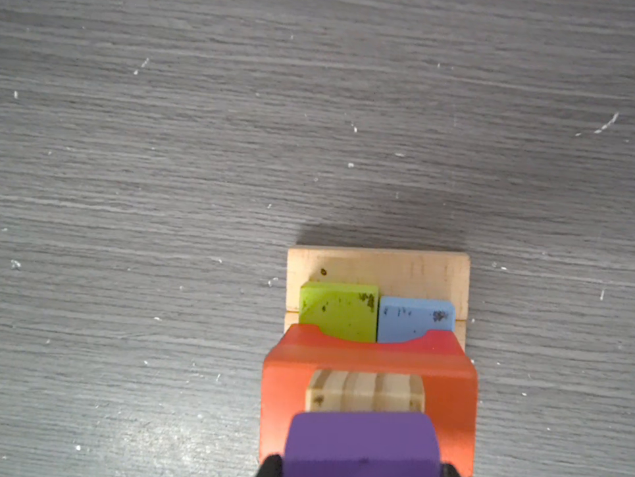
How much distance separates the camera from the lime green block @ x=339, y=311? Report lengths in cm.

The lime green block @ x=339, y=311 sits about 16.5 cm away.

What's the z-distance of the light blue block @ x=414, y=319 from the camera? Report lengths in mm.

Roughly 160 mm from the viewpoint.

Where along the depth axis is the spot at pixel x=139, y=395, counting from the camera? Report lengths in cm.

Approximately 21.7 cm.

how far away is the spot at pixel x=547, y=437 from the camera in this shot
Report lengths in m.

Roughly 0.182 m.

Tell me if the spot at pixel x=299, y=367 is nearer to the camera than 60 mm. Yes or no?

No

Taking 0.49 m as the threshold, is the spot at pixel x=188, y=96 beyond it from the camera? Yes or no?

No

